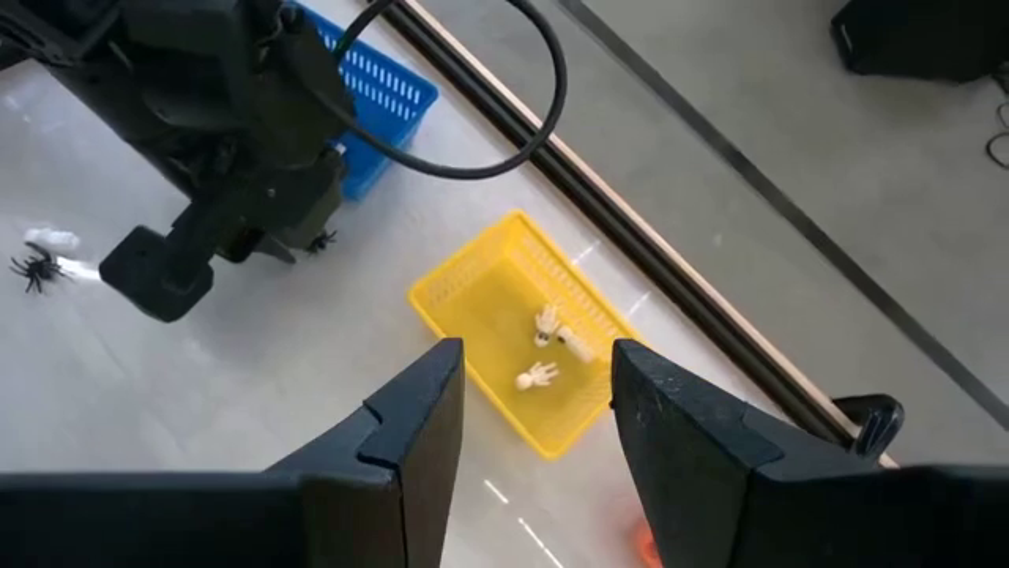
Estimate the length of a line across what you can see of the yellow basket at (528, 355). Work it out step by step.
True size ≈ 15.6 cm
Opposite edges: (458, 252), (605, 414)
Apparent size = √((605 − 458)² + (414 − 252)²) = 219 px
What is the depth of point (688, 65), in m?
1.794
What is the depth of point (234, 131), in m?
0.220
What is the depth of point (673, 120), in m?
1.689
